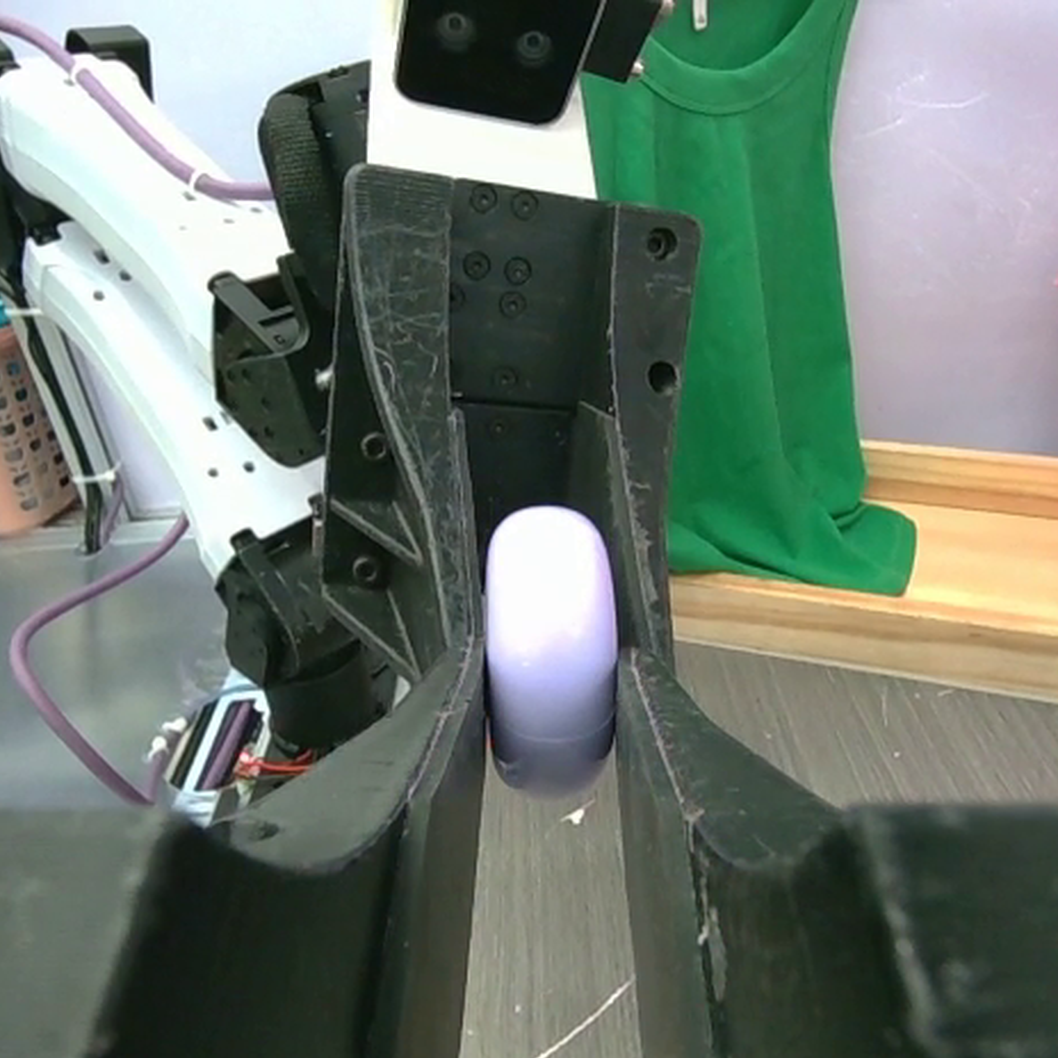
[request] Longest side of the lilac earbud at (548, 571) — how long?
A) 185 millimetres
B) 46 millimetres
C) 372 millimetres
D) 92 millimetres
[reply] B
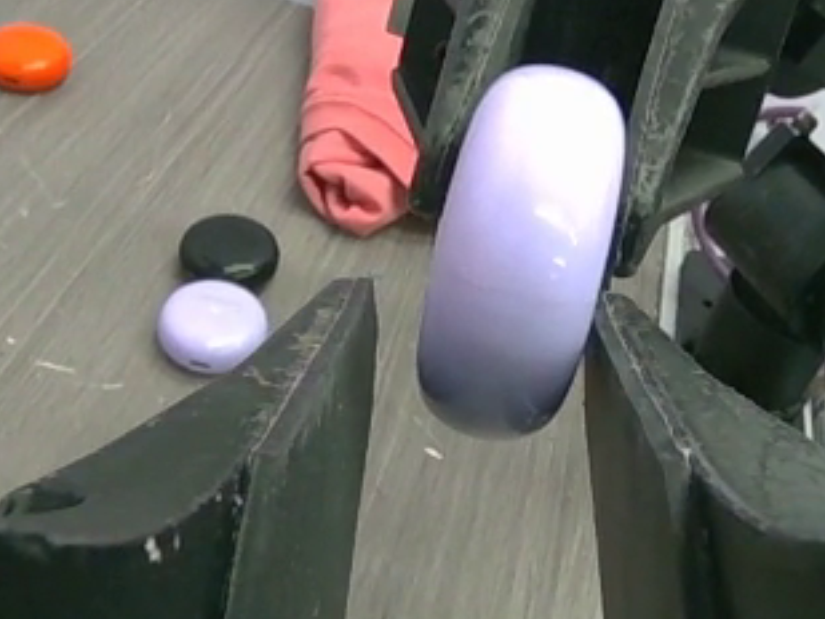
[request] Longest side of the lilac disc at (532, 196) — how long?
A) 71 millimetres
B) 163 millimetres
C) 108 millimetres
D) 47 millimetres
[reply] D
